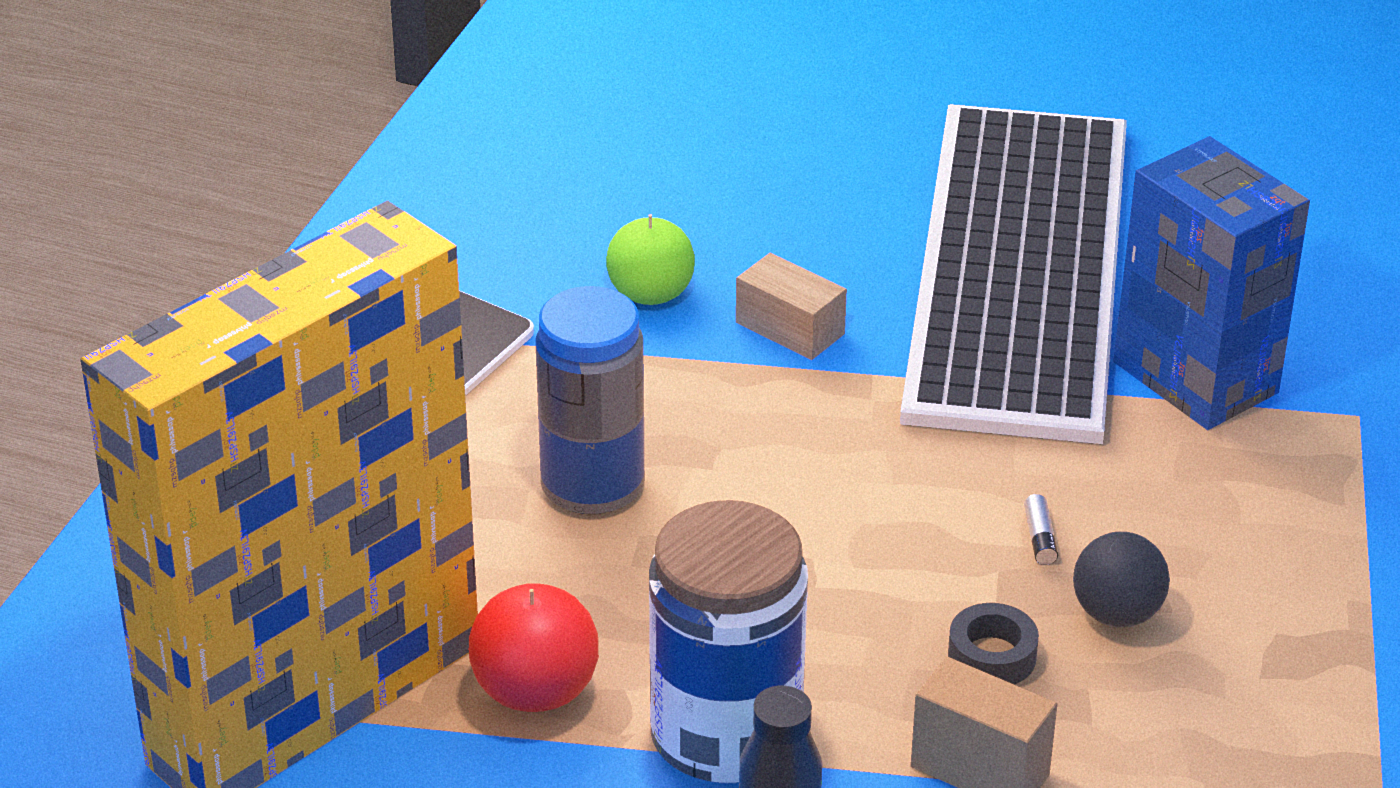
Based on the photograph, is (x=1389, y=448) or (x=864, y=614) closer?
(x=864, y=614)

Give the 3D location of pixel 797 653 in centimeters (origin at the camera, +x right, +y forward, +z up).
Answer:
(5.4, 165.4, -14.3)

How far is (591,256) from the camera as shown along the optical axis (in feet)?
6.821

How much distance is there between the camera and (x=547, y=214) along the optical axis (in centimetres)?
211.7

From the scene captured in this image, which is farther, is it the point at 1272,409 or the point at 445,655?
the point at 1272,409

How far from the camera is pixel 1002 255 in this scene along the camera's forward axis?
205.3 cm

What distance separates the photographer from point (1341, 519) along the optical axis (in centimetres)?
186.9

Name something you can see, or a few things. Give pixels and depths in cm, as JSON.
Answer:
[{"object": "ball", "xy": [1121, 579], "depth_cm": 175.6}, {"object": "keyboard", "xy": [1018, 277], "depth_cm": 203.9}]

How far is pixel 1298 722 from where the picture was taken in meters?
1.732

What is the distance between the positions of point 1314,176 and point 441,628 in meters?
0.778

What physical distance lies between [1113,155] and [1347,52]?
0.253 metres

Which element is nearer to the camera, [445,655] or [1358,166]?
[445,655]

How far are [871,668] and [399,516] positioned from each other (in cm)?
30.0

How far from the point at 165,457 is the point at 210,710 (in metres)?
0.183

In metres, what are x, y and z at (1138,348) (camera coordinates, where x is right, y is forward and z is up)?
(0.285, 1.961, 0.030)

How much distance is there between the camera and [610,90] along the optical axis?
2240mm

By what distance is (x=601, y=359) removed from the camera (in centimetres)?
178.9

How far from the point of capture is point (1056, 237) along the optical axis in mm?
2070
